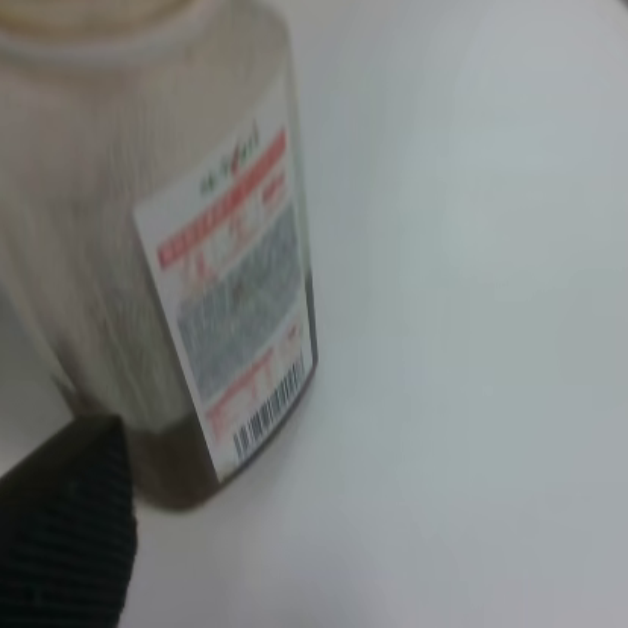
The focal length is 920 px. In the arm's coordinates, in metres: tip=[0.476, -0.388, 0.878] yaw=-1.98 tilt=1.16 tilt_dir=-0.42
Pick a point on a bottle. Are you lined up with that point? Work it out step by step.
Bottle: pixel (116, 128)
Where the gripper would land if lowered vertically: below the image
Gap right in the image ≈ -0.045 m
Gap up in the image ≈ 0.051 m
Image right, in the arm's axes = (cos(yaw), sin(yaw)) = (cos(-1.98), sin(-1.98)) = (-0.398, -0.917)
Image up, in the arm's axes = (-sin(yaw), cos(yaw)) = (0.917, -0.398)
Move = gap right × image right + gap up × image up = -0.045 × (-0.398, -0.917) + 0.051 × (0.917, -0.398) = (0.065, 0.021) m
Target = tip + move = (0.476, -0.388) + (0.065, 0.021) = (0.541, -0.367) m
Length of the move = √(0.065² + 0.021²) = 0.068 m
Lined up (within 0.02 m)? 0.068 ≥ 0.02, so no
